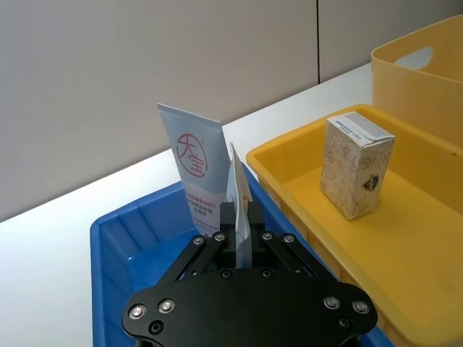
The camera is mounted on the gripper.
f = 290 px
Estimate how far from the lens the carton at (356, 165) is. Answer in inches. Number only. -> 10.4
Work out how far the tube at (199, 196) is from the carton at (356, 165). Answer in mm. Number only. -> 148
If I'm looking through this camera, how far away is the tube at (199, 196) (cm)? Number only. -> 23.7
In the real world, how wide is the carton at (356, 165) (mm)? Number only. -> 65
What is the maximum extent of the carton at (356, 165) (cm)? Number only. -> 10.6
